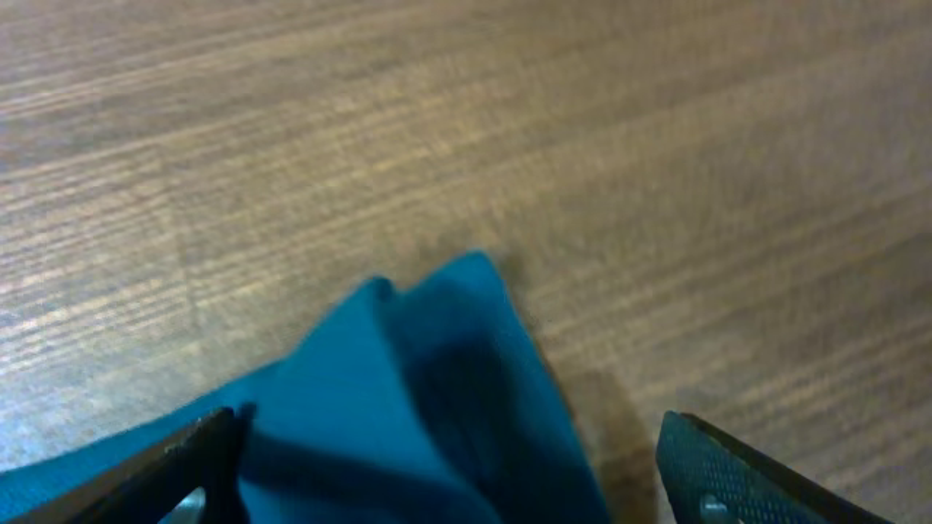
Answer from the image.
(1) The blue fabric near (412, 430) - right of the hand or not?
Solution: no
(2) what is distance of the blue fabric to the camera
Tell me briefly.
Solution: About 9.8 cm.
